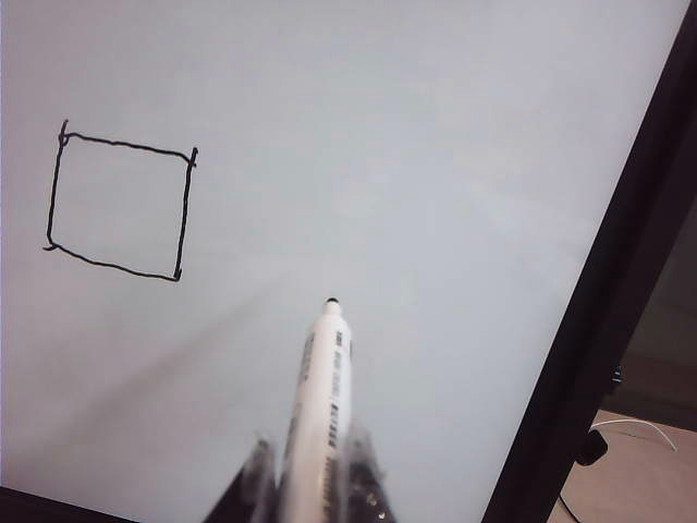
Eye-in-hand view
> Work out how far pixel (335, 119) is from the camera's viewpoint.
approx. 286 millimeters
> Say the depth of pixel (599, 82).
approx. 266 millimeters
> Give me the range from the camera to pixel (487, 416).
approx. 332 millimeters
